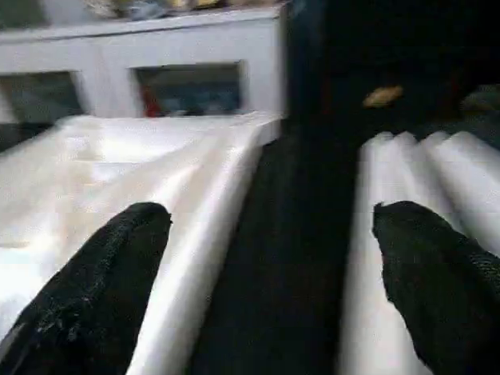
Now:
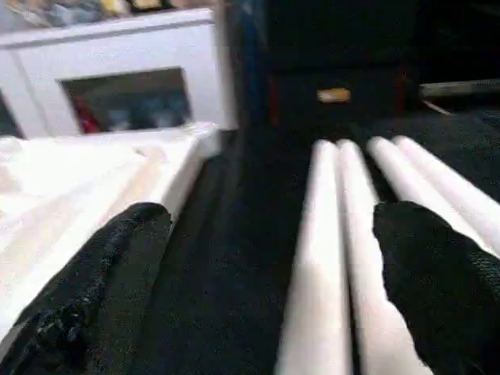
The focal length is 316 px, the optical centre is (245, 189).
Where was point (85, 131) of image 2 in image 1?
[149, 114]
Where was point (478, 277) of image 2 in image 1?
on the gripper
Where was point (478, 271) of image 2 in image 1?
on the gripper
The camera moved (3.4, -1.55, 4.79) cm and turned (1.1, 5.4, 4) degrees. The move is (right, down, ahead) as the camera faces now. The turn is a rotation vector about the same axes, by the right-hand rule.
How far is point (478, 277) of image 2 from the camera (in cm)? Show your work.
Same point in image 1: it moves with the camera, so can't triangulate
Depth ~ 5.8 cm
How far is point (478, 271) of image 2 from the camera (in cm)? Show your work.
Same point in image 1: it moves with the camera, so can't triangulate
Depth ~ 5.9 cm
